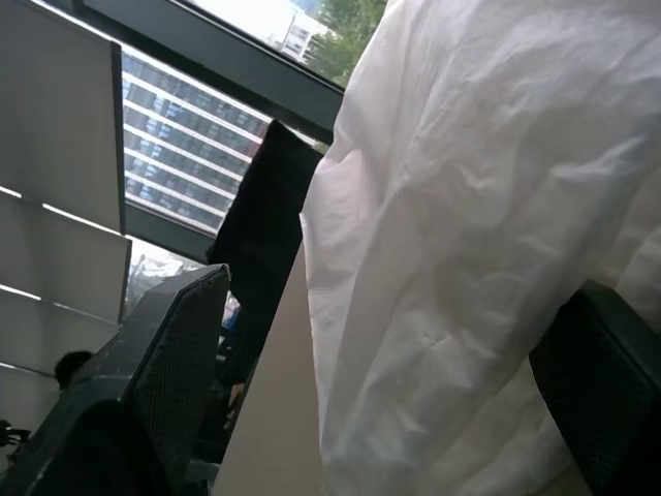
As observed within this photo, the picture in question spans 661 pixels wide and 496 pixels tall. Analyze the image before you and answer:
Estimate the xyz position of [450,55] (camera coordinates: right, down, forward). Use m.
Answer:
(0.029, -0.048, 0.100)

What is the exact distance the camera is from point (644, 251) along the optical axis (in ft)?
0.25

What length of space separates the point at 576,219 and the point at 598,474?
45 millimetres

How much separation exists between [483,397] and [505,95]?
0.193ft

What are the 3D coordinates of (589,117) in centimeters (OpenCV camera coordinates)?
(4.2, -2.2, 6.6)

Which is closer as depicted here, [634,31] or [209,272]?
[634,31]

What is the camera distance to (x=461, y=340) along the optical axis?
8.0cm

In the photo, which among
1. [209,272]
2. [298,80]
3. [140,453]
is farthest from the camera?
[298,80]

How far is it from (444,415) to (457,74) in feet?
0.24

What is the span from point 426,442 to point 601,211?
55 mm

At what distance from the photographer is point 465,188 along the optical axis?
3.23 inches

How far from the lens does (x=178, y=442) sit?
0.07 m

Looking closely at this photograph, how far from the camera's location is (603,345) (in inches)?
2.63

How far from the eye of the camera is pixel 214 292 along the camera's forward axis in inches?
3.62

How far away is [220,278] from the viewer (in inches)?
3.81

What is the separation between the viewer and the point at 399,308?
3.74 inches

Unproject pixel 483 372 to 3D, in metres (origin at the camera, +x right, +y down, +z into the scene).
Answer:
(0.028, 0.023, 0.076)

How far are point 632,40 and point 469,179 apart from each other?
3.3 cm

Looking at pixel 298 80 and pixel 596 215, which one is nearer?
pixel 596 215

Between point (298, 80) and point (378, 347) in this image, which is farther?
point (298, 80)

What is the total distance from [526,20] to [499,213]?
0.04m

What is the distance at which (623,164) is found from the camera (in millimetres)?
63

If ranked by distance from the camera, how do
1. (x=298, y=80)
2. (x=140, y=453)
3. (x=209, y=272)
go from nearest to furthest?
(x=140, y=453) < (x=209, y=272) < (x=298, y=80)
